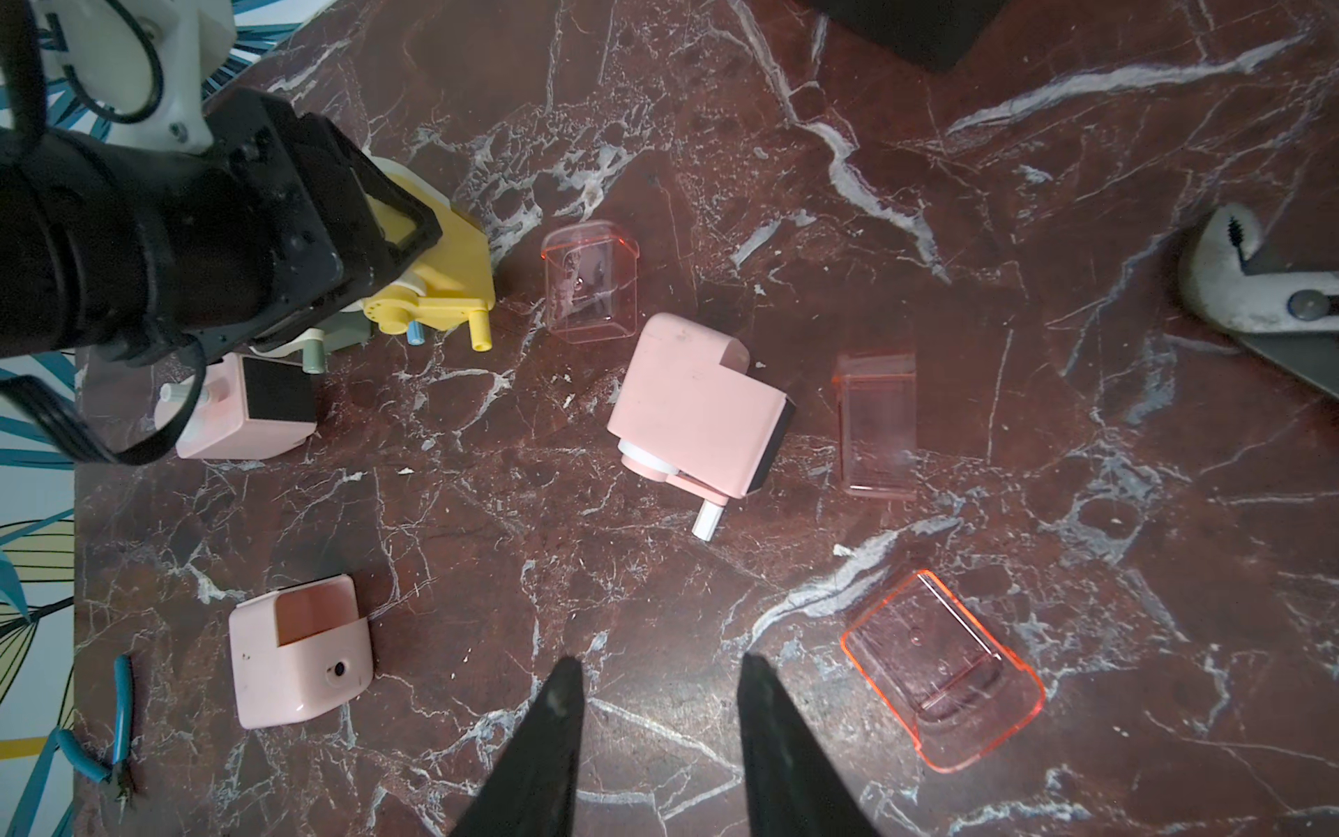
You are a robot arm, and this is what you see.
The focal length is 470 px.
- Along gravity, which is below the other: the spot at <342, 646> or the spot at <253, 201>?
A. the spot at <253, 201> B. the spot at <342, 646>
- B
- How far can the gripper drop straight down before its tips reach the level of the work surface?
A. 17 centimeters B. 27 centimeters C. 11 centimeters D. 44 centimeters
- A
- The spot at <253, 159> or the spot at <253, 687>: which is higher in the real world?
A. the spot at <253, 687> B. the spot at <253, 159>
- B
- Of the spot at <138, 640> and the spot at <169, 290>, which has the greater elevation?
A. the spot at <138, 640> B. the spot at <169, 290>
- B
